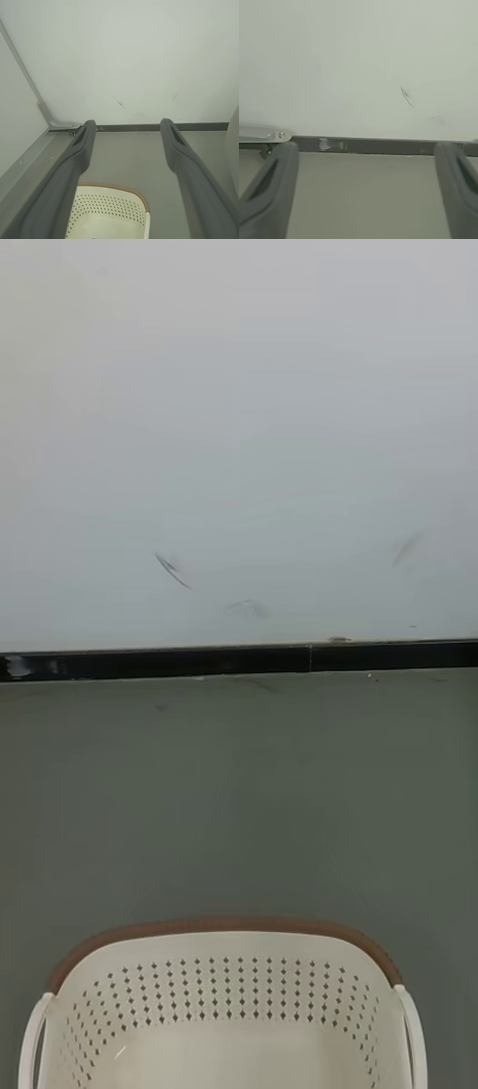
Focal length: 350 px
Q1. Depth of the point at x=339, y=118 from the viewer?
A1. About 35.0 inches.

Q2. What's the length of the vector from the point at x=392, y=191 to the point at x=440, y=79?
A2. About 11.4 inches.

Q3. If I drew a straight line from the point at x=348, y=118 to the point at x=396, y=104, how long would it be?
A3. About 5.0 inches.

